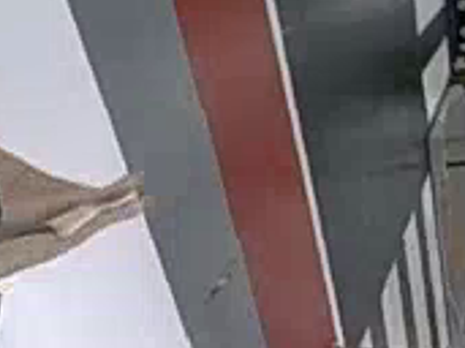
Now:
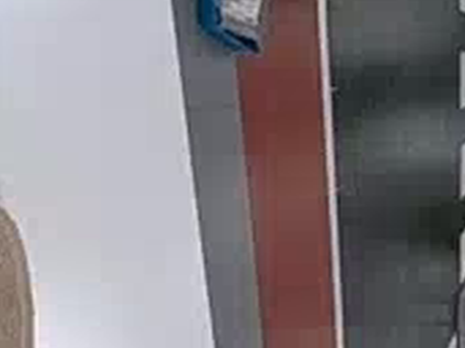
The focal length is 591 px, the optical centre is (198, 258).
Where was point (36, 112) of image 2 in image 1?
out of view
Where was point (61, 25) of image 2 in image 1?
out of view
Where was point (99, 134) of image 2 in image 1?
out of view
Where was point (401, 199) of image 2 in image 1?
[353, 40]
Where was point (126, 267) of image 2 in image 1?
out of view
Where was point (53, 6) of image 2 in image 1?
out of view
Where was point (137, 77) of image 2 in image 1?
out of view
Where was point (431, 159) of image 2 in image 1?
out of view
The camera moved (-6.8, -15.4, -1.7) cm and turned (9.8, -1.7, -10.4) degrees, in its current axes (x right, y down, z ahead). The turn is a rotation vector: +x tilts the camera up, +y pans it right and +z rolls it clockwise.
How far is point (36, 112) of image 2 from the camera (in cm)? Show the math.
Match in image 1: out of view, so can't triangulate
Depth ≈ 36.9 cm
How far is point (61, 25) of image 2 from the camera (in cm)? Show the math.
Match in image 1: out of view, so can't triangulate
Depth ≈ 38.2 cm
